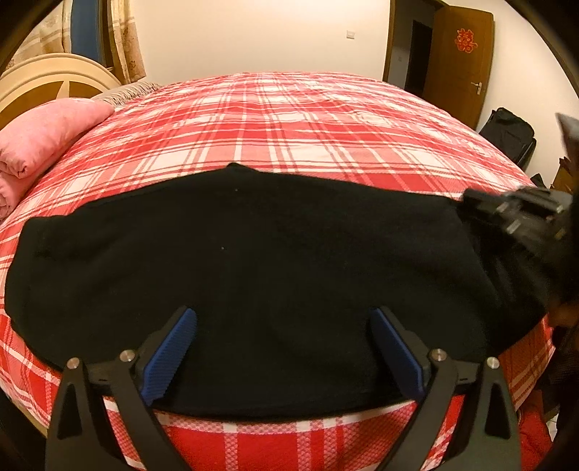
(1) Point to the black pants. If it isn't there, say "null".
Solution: column 252, row 261
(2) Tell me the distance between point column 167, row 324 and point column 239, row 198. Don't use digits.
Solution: eighty-nine millimetres
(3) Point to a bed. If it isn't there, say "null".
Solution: column 290, row 119
